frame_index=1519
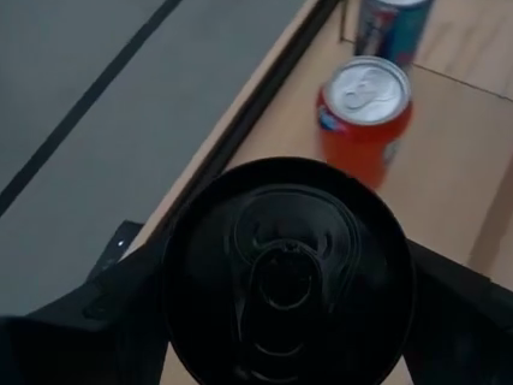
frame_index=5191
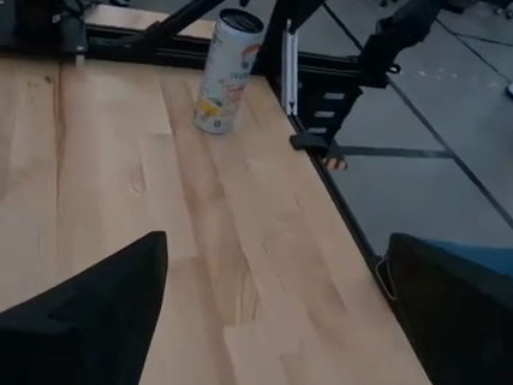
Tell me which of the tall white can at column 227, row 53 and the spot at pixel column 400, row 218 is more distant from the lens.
spot at pixel column 400, row 218
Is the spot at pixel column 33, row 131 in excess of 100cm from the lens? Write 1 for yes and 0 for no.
0
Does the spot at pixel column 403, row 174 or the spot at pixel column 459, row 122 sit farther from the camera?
spot at pixel column 459, row 122
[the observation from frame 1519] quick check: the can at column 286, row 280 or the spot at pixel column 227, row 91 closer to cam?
can at column 286, row 280
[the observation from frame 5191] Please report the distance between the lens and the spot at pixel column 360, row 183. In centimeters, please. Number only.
197.4
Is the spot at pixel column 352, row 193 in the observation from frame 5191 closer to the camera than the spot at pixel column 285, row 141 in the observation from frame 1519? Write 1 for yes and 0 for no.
0
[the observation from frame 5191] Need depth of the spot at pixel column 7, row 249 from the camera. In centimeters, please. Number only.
34.8
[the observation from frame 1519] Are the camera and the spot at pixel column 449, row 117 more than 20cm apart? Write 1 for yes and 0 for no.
1
